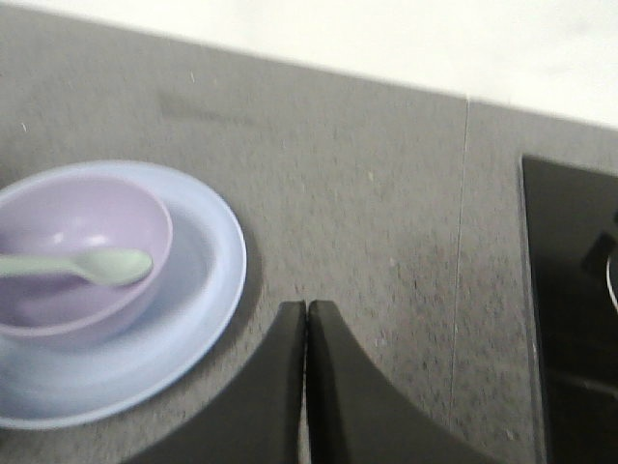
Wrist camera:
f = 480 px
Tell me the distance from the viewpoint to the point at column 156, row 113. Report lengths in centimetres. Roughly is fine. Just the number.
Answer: 54
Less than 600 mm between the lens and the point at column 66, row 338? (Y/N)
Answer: Y
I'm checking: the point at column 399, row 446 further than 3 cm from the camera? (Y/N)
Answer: Y
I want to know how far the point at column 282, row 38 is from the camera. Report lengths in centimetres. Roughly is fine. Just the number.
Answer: 62
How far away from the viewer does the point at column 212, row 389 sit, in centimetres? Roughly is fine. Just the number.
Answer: 32
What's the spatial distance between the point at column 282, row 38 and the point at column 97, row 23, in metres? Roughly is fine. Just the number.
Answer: 0.28
